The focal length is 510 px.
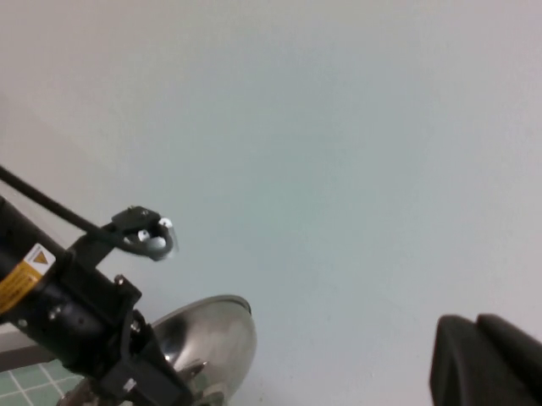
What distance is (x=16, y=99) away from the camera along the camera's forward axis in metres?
0.802

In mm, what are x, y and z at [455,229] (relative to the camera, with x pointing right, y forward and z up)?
(196, 546, -16)

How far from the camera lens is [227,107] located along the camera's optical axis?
658 mm

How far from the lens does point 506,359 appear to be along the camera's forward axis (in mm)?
94

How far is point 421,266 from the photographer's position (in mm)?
574

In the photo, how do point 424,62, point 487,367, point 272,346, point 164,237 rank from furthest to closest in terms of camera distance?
point 272,346, point 424,62, point 164,237, point 487,367

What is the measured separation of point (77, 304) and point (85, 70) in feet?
1.655

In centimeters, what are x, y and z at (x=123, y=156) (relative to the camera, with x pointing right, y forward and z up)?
(-21.3, 75.0, 8.3)

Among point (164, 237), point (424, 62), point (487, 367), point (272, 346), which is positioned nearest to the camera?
point (487, 367)

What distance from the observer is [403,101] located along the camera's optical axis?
1.827 ft

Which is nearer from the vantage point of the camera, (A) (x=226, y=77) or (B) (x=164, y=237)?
(B) (x=164, y=237)

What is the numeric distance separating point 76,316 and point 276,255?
0.361m

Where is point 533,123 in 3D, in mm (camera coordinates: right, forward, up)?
(250, 490, 86)

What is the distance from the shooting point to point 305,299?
0.663 metres

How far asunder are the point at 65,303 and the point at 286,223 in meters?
0.361

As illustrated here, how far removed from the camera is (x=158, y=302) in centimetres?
78.0

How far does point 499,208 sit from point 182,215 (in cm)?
40.8

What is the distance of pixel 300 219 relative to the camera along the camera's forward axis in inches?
25.30

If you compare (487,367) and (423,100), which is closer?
(487,367)

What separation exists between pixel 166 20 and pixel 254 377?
1.634 feet

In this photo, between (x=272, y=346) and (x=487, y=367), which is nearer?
(x=487, y=367)

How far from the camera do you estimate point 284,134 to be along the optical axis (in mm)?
631

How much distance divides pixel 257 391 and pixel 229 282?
0.528 ft
